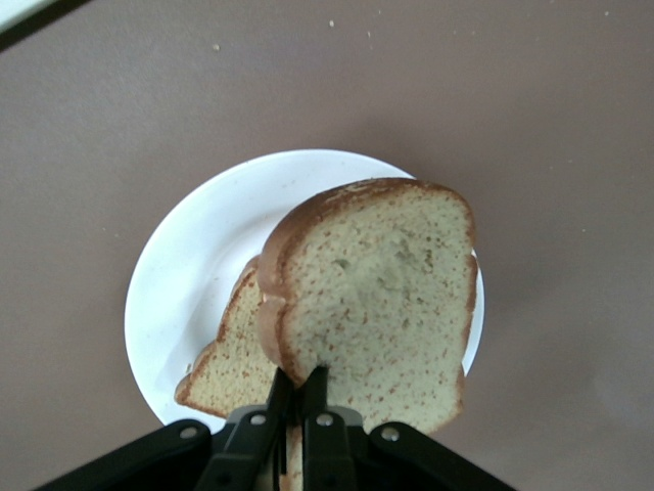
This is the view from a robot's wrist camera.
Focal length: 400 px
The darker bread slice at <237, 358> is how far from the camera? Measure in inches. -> 9.9 inches.
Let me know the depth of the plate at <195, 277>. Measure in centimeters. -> 24.5 centimeters.
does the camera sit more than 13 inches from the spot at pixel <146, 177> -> No.
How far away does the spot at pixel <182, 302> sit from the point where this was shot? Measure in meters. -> 0.245 meters.
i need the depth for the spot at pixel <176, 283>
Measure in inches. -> 9.3 inches.
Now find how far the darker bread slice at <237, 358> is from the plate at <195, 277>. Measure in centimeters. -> 5.8 centimeters.
